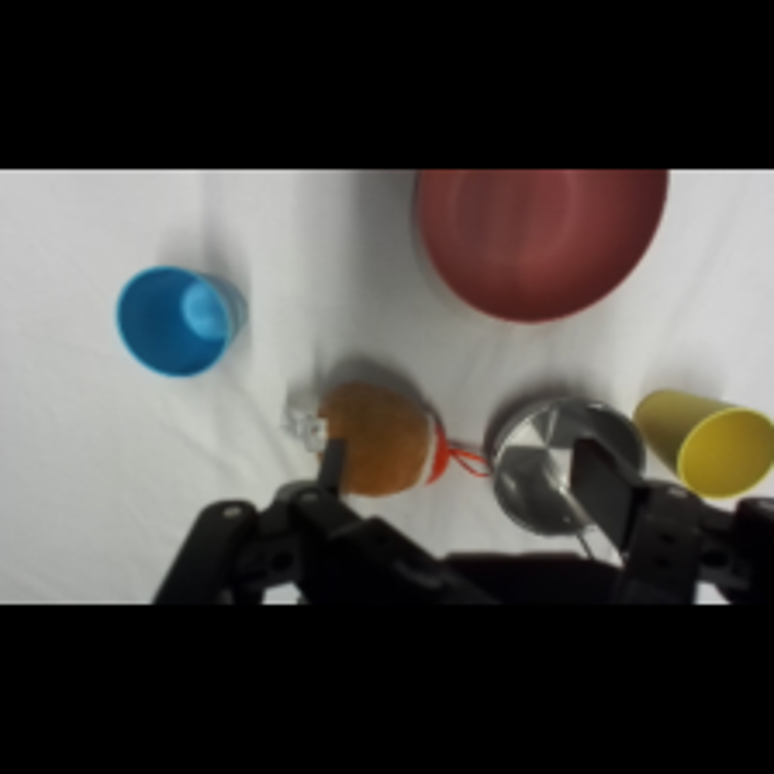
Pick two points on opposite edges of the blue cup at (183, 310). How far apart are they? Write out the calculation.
Real size: about 8.7 cm
Edges: (183, 271), (183, 374)
Size in pixels = 374 - 271 = 103 px
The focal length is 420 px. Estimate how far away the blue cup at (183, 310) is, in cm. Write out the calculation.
Depth = focal length * real size / size in pixels = 420 * 8.7 / 103 = 35.5 cm
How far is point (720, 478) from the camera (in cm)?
36.7
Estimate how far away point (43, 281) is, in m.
0.363
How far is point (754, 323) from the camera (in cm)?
38.6
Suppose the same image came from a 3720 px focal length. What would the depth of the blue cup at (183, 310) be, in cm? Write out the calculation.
Depth = focal length * real size / size in pixels = 3720 * 8.7 / 103 = 314.2 cm
